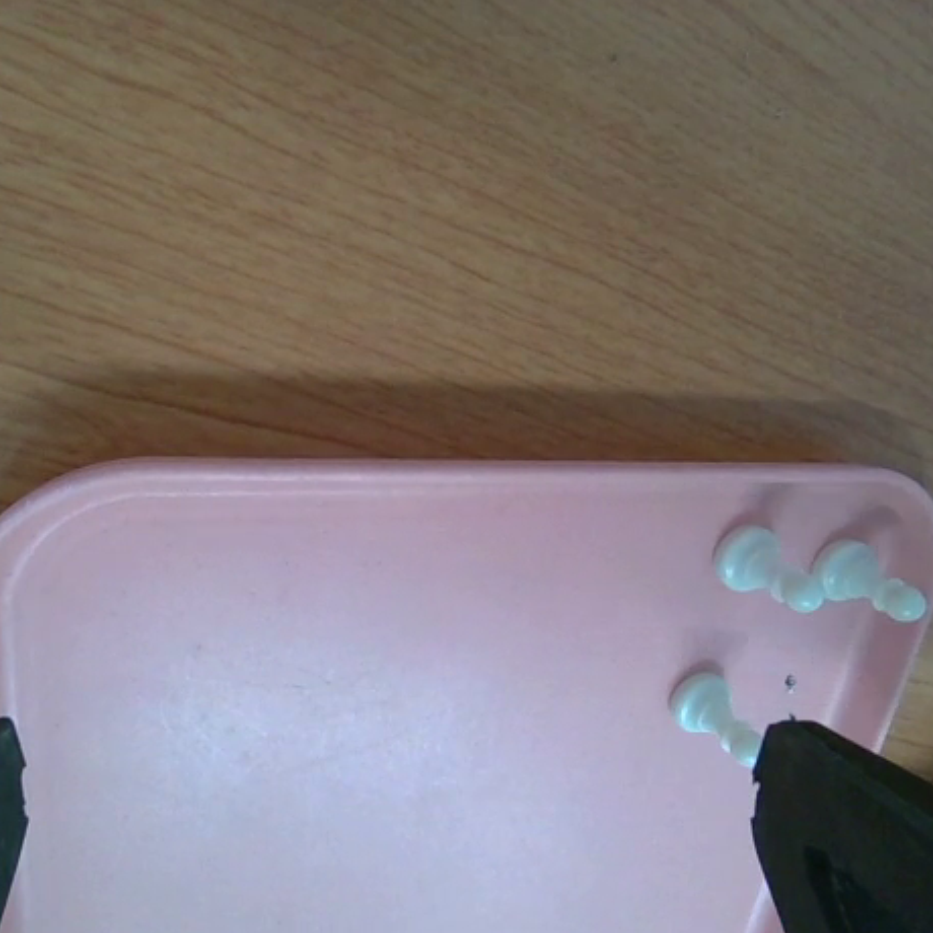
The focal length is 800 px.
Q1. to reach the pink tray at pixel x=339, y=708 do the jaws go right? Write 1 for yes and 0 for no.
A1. 0

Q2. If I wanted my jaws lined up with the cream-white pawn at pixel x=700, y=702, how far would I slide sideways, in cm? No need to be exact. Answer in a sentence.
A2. The off-center distance of the cream-white pawn at pixel x=700, y=702 from the gripper centerline is 8 centimeters right.

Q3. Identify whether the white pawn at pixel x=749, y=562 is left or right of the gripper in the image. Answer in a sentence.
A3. To bring the tool in line with the white pawn at pixel x=749, y=562, nudge it right.

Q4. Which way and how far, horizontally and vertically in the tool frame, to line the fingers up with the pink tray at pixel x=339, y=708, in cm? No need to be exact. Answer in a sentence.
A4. The alignment correction needed for the pink tray at pixel x=339, y=708 in the tool frame is 1 centimeter left and 4 centimeters down.

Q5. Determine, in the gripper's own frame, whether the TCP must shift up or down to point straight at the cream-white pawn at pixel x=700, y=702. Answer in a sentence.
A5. For pointing at the cream-white pawn at pixel x=700, y=702, the required vertical shift in the tool frame is down.

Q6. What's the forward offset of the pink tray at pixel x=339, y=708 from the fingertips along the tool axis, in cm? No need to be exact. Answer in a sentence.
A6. To be level with the pink tray at pixel x=339, y=708, the gripper must still advance 6 centimeters.

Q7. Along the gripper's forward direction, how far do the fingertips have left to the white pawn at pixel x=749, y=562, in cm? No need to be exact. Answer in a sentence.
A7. Measured along the approach axis, the fingertips are short of the white pawn at pixel x=749, y=562 by 9 centimeters.

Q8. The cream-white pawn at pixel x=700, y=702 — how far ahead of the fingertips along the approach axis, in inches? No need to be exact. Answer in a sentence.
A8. Counting only the direction the gripper points, the cream-white pawn at pixel x=700, y=702 is ahead of the jaw tips by 3 inches.

